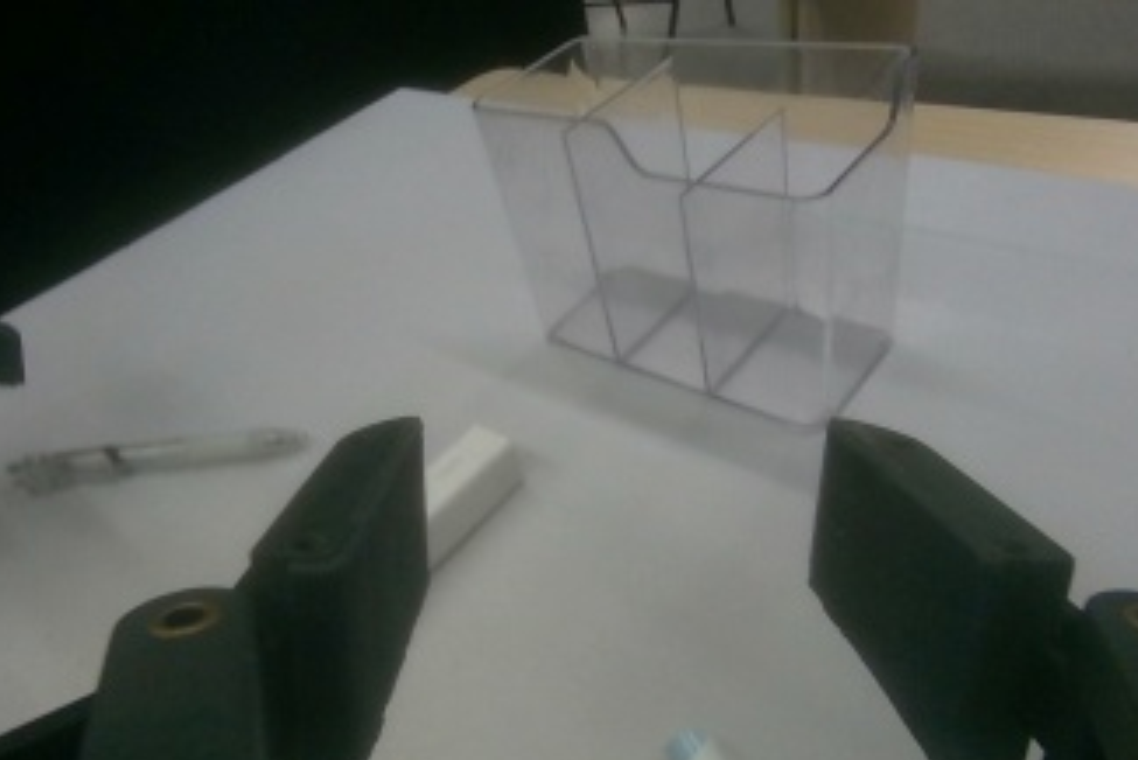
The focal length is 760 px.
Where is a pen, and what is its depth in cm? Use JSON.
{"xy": [43, 471], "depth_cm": 33.3}
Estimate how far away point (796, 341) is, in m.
0.233
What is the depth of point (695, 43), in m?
0.255
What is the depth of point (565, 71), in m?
0.284
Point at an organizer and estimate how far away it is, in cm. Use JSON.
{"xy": [761, 201], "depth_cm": 20.4}
